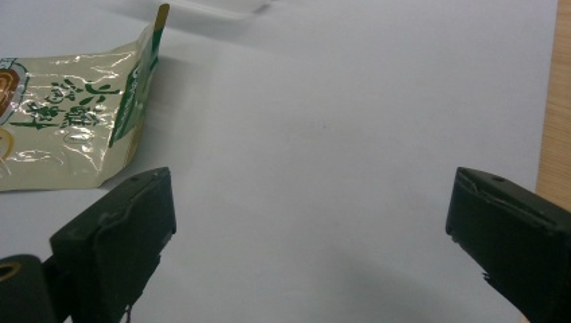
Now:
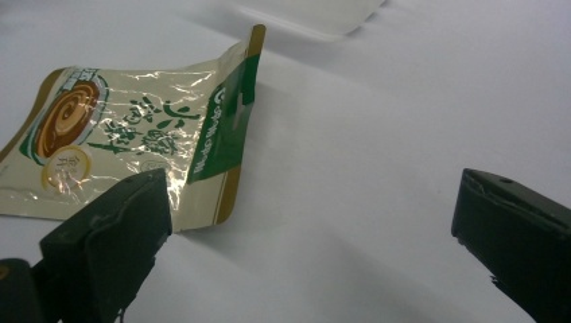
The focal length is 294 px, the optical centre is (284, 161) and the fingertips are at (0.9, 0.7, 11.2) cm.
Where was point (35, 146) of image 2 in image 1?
out of view
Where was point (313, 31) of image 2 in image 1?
[223, 11]
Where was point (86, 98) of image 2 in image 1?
[6, 84]
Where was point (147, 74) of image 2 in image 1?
[67, 59]
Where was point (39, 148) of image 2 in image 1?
out of view
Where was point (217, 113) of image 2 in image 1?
[134, 85]
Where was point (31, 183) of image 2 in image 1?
out of view
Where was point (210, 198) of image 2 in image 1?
[123, 149]
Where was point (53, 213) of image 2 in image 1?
out of view
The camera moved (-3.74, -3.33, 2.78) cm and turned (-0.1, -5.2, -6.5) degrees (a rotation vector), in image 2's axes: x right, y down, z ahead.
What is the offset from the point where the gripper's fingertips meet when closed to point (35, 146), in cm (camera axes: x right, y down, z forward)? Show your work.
Match in image 1: out of view, so can't triangulate
Estimated depth ≈ 18.1 cm
Right of the camera ≈ -15.5 cm
Down from the camera ≈ -0.9 cm
From the fingertips = (right, down, depth) - fingertips = (-15.5, -0.9, 18.1) - (0.9, 0.7, 11.2) = (-16.4, -1.6, 6.9) cm
Between the fingers? no
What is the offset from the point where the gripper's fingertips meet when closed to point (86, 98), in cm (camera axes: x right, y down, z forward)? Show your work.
Match in image 1: (6, 84)
Lens distortion: small
Corrected for the turn = (6, 84) rotated by (0.1, 5.2, 6.5) degrees = (62, 62)
Parallax in y = 62 - 98 = -36 px
Pixels from centre = 62 - 161 = -99 px
Depth = (focal length · move down - pixels from centre · move ahead) / parallax = (294 · (-3.33) - (-99) · 2.78) / (-36) = (-979.02 - (-275.22)) / (-36) = -703.8 / (-36) = 19.5 cm
Right of the camera ≈ -13.3 cm
Down from the camera ≈ -4.2 cm
From the fingertips = (right, down, depth) - fingertips = (-13.3, -4.2, 19.5) - (0.9, 0.7, 11.2) = (-14.2, -4.9, 8.3) cm
Between the fingers? no
